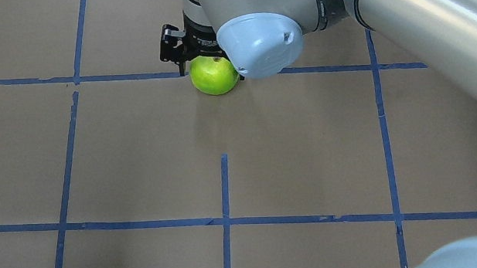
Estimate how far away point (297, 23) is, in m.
0.529
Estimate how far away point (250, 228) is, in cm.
77.8
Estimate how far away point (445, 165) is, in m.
0.801
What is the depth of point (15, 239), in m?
0.794
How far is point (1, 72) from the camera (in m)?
0.907
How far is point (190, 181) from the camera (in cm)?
80.9
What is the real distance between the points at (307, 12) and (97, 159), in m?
0.449
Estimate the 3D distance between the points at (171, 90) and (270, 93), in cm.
15.9
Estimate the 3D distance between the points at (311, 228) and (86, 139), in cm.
36.7
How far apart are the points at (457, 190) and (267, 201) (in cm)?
27.5
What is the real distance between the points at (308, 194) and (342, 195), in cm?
5.0
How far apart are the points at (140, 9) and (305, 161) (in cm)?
38.6
